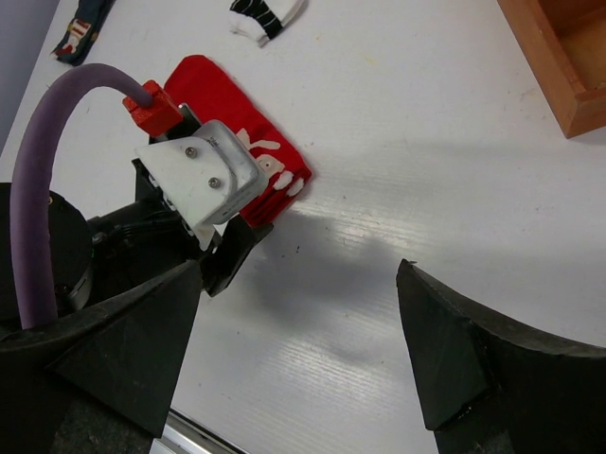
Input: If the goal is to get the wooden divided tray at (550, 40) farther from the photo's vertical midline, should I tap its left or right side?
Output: left
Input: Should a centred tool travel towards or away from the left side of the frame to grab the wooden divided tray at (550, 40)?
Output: away from
